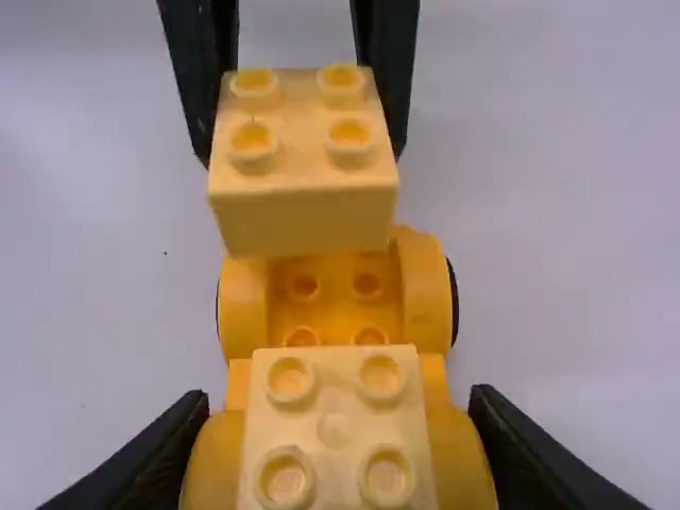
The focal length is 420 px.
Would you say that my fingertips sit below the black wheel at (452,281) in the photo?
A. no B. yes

B

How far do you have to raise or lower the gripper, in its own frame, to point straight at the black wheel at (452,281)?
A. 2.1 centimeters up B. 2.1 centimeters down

A

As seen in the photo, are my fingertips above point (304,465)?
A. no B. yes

B

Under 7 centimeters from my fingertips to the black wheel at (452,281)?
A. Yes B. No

A

